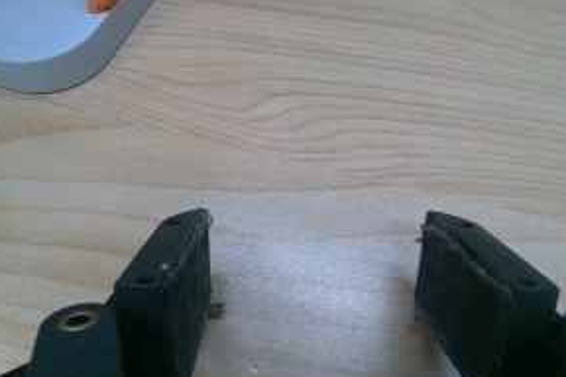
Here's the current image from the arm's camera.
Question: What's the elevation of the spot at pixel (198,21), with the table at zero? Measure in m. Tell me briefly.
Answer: Relative to the table, the height of the spot at pixel (198,21) is 0.000 metres.

